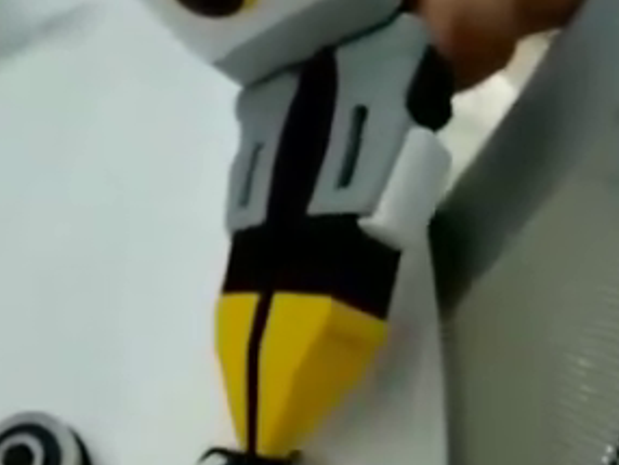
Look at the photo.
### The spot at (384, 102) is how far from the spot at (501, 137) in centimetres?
11.9cm

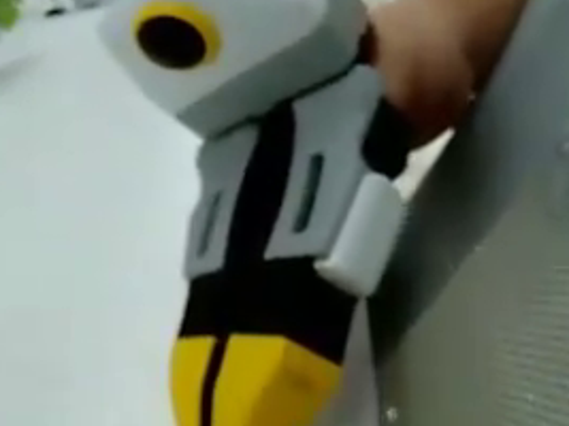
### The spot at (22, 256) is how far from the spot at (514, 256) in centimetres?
25.8cm

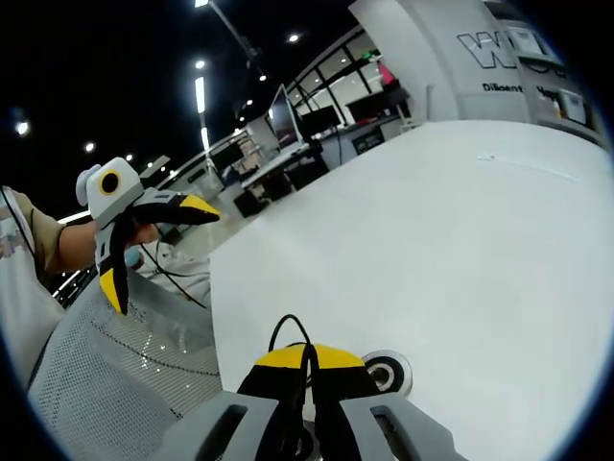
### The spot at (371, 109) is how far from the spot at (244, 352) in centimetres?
304.5cm

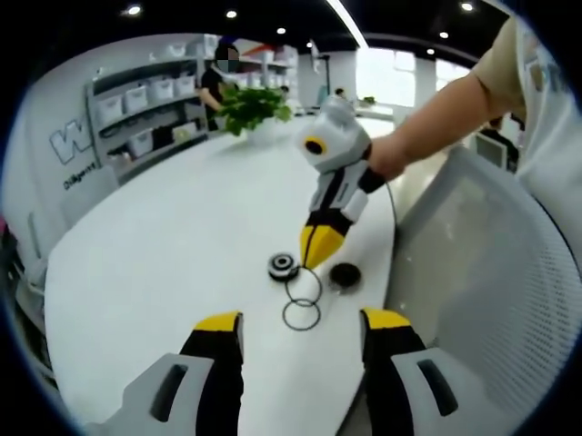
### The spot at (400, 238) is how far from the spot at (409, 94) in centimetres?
512.7cm

